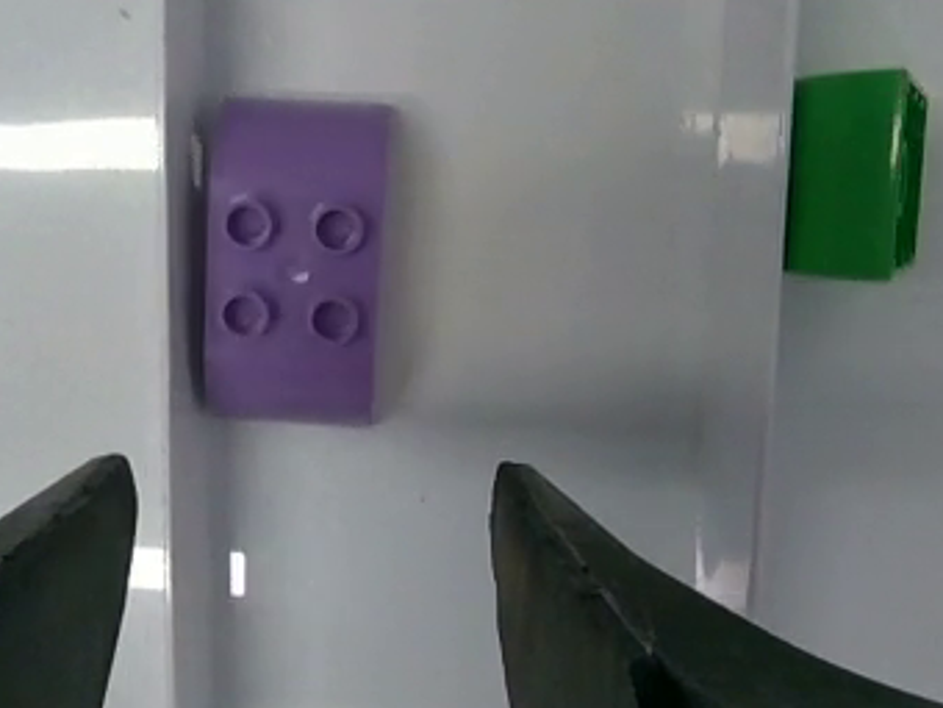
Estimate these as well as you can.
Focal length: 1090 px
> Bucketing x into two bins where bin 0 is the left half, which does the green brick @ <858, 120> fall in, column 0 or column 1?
column 1
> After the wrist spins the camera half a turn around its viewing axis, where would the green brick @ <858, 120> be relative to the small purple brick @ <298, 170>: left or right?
left
